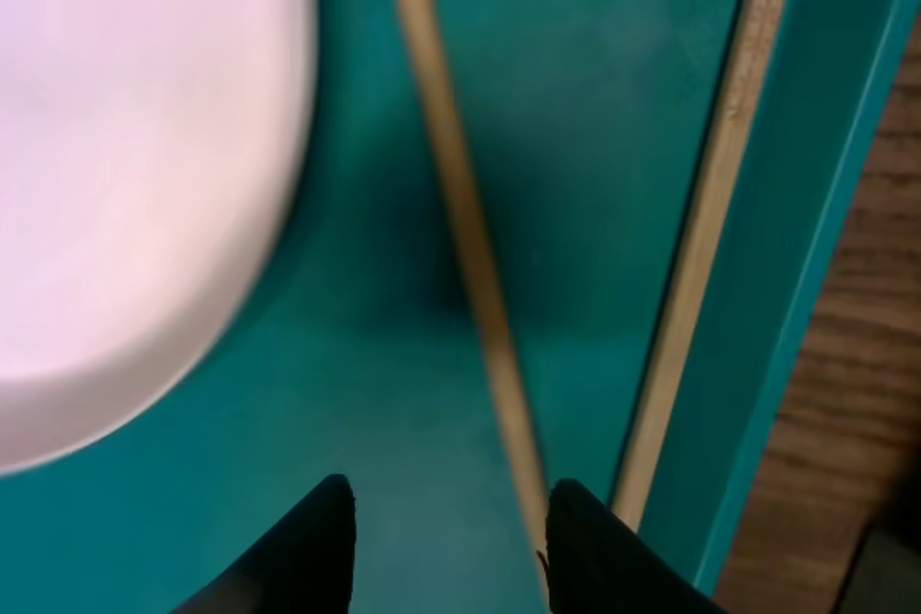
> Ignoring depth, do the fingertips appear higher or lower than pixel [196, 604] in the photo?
Higher.
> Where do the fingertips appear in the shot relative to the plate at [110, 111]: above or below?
Below.
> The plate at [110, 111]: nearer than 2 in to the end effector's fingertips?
No.
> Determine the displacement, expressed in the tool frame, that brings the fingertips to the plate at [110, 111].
2.8 in to the left / 2.4 in up / 2.0 in forward.
